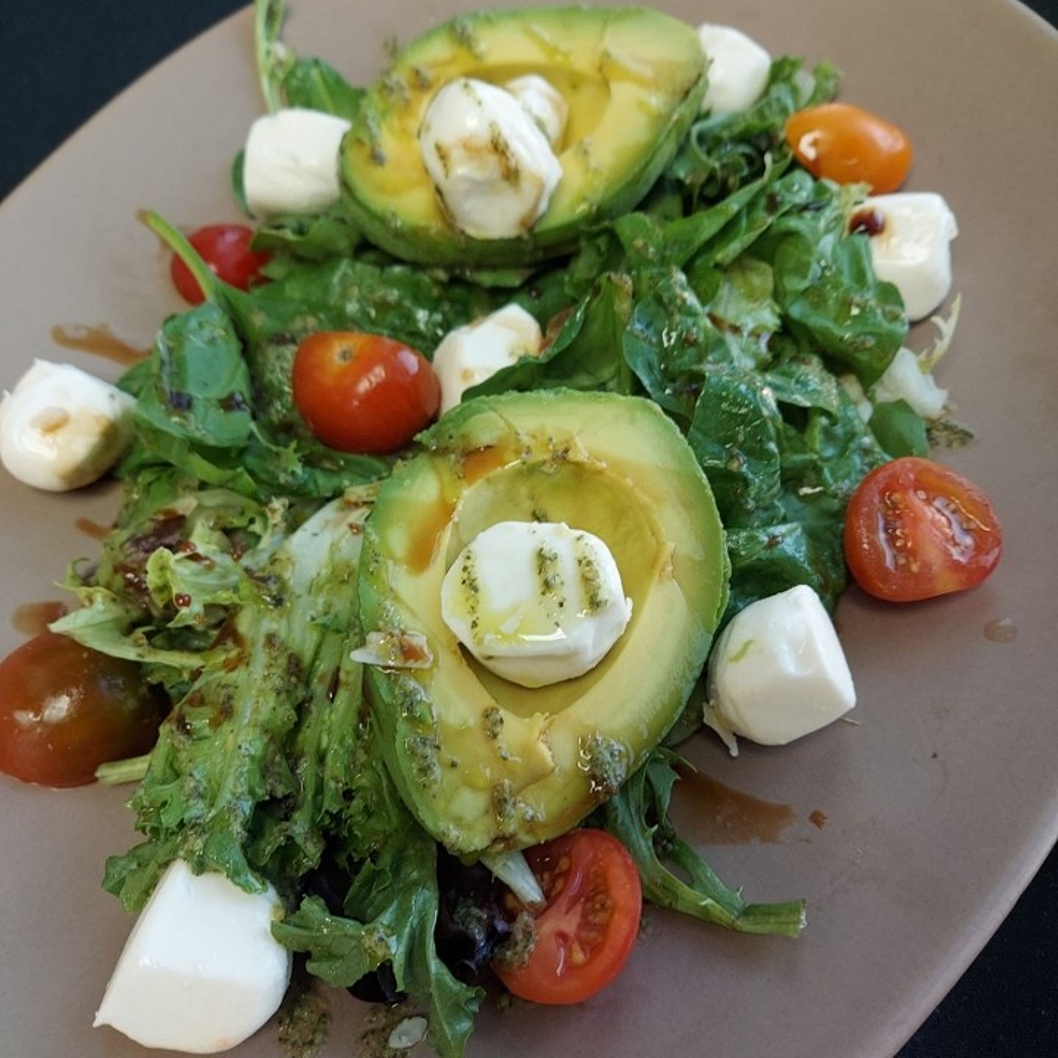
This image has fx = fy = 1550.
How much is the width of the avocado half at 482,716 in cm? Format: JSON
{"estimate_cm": 6.5}
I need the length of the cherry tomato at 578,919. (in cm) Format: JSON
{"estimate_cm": 3.3}
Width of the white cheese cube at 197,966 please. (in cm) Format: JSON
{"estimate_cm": 3.0}
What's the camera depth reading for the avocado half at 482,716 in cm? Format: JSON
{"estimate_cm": 28.0}
